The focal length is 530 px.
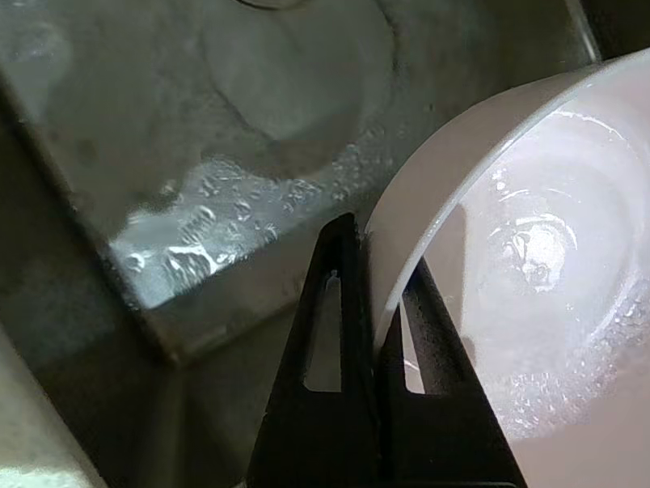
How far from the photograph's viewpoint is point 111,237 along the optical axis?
400 millimetres

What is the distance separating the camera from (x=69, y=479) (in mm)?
199

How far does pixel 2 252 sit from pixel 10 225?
0.121ft

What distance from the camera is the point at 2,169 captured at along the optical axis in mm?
306

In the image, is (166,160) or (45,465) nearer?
(45,465)

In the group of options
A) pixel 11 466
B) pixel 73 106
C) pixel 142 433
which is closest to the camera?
pixel 11 466

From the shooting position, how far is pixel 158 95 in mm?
409

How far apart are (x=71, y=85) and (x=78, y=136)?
3.8 centimetres

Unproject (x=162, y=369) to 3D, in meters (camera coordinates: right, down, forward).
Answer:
(-0.126, 0.097, 0.402)

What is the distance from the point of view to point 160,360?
1.340ft

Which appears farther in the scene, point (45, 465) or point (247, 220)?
point (247, 220)

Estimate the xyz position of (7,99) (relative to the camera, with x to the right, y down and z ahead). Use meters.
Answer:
(-0.232, -0.106, 0.377)

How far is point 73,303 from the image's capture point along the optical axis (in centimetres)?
29.9

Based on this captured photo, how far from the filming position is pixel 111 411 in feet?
0.87

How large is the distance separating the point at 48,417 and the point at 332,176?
0.30 m

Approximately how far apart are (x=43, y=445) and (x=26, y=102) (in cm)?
28.3

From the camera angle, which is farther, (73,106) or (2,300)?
(73,106)

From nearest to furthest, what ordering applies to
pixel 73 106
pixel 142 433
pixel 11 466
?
pixel 11 466, pixel 142 433, pixel 73 106

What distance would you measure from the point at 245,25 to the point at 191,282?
0.697ft

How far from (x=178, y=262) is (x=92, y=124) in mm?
123

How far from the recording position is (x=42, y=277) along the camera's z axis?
0.28 metres

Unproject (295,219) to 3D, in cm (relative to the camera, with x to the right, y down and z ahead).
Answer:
(-2.5, -2.0, 44.2)

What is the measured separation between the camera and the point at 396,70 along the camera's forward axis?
0.46 meters
